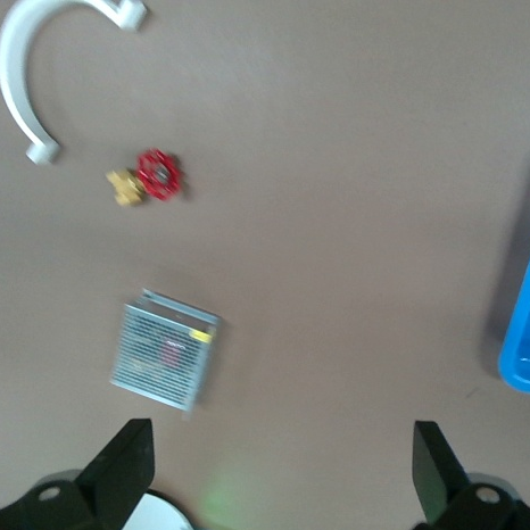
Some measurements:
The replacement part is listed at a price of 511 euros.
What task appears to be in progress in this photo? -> Picking up objects with a gripper
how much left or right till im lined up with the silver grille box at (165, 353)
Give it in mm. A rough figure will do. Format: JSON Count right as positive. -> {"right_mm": -156}
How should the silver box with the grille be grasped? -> Gently, by its opposite sides
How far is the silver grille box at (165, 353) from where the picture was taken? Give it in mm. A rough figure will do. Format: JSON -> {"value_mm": 503}
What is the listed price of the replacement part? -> 511 euros
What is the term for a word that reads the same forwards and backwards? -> A palindrome
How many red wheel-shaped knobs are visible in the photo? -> There is one red wheel-shaped knob.
